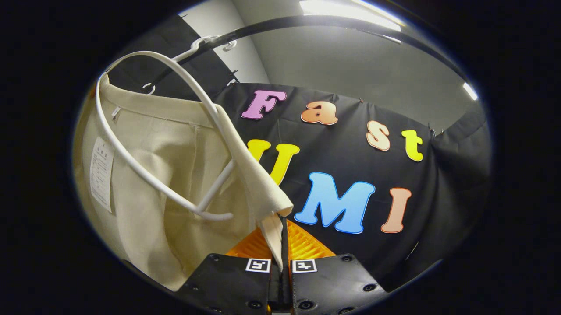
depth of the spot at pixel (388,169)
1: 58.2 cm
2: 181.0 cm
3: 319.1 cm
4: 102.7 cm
1: 58.2 cm
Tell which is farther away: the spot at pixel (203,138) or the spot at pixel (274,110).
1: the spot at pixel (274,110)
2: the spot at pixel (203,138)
1: the spot at pixel (274,110)
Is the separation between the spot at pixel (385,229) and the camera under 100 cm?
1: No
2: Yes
2: Yes
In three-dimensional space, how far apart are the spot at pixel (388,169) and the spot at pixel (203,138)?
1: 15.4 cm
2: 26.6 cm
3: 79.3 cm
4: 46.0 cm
3: 79.3 cm
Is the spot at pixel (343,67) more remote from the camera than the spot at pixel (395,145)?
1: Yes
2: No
1: Yes
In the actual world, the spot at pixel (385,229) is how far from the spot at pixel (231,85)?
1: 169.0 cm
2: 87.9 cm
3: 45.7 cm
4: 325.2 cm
1: 169.0 cm
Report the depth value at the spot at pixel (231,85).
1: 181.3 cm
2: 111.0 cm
2: 111.0 cm
